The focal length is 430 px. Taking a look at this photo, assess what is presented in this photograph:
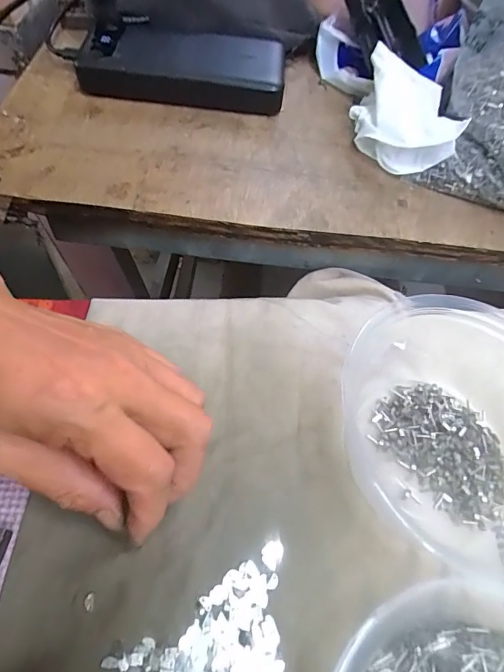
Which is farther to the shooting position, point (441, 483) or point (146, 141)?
point (146, 141)

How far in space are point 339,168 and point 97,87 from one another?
19.4 cm

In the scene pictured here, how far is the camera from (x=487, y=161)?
11.06 inches

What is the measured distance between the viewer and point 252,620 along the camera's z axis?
18.6cm

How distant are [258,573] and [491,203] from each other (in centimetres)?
27.3

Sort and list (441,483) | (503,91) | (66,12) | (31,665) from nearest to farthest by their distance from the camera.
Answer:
(31,665) < (441,483) < (503,91) < (66,12)

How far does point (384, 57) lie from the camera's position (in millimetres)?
310

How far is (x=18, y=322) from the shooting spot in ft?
0.578

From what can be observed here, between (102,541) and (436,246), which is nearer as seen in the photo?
(102,541)

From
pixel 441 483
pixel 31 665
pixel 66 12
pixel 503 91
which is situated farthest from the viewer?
pixel 66 12

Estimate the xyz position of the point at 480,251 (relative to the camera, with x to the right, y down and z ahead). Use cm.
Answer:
(15.1, -5.6, 28.1)

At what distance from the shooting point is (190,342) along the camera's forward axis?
0.258m

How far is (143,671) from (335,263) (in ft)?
0.878

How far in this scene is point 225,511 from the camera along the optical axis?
20.9 centimetres

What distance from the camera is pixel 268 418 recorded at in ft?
0.768

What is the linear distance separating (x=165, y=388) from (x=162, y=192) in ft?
0.511

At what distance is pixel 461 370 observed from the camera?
0.260 meters

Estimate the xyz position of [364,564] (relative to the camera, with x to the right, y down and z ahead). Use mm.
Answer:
(53, 107, 203)

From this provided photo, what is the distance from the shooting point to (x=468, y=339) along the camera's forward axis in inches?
10.39

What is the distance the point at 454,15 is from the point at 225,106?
0.647ft

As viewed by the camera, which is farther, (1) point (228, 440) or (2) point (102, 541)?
(1) point (228, 440)

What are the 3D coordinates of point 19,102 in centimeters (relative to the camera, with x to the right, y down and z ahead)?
(-17.5, -17.5, 32.3)

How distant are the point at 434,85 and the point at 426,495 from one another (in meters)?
0.281
